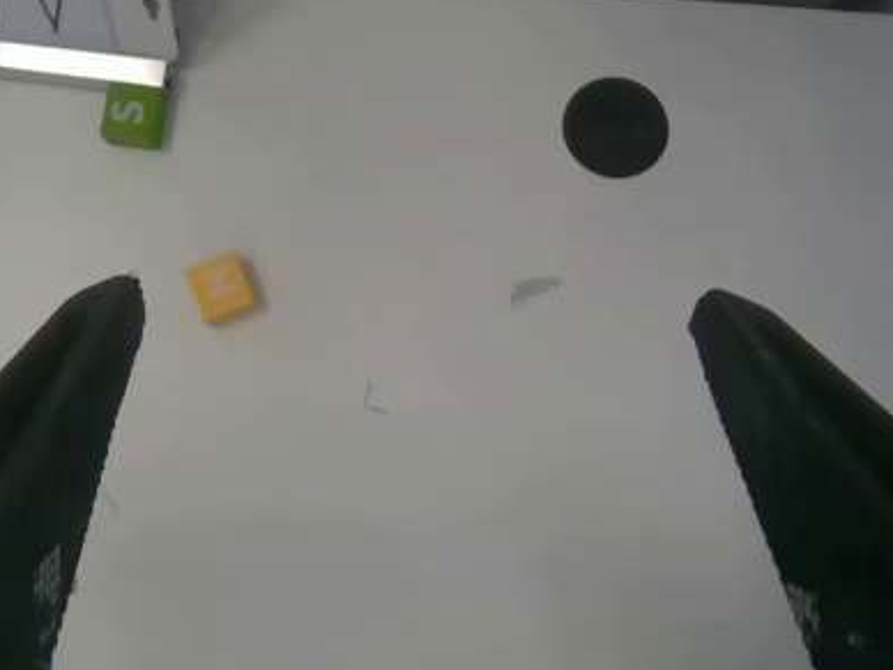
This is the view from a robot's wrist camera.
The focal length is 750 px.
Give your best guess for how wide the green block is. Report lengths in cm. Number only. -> 3.4
